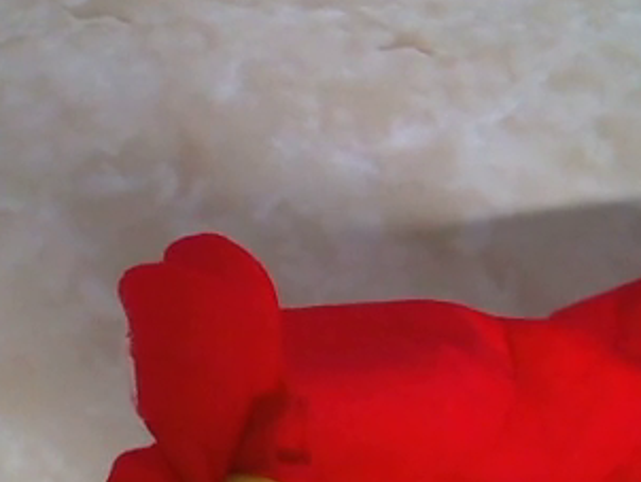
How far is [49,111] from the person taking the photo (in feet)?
1.279

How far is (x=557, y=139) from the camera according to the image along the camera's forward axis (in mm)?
431

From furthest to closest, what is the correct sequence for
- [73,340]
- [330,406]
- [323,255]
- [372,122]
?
1. [372,122]
2. [323,255]
3. [73,340]
4. [330,406]

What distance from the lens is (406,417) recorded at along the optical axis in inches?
11.45

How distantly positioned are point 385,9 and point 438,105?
6.2cm

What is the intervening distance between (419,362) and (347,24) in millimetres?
209

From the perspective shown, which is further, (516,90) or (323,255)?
(516,90)

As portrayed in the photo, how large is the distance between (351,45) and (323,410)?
0.715 ft

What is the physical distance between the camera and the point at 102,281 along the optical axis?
36.3 cm

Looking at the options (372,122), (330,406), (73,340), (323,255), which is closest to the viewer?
(330,406)

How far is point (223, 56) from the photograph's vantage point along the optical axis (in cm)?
41.8

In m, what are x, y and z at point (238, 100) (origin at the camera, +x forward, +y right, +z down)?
(0.410, -0.041, -0.069)

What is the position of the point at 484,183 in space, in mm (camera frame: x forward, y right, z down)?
(415, 77, -28)

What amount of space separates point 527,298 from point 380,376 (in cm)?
12.9

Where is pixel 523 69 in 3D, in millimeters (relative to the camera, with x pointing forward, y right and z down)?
(445, 102, -88)

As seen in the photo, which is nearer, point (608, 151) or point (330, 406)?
point (330, 406)

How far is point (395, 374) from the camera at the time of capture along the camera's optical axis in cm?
29.3

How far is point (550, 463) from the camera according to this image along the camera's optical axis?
32.9cm

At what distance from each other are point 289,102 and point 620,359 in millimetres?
187

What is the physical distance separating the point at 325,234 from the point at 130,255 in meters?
0.090

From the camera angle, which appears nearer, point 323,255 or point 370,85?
point 323,255

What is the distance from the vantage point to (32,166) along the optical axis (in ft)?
1.238

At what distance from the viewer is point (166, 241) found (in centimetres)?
37.5
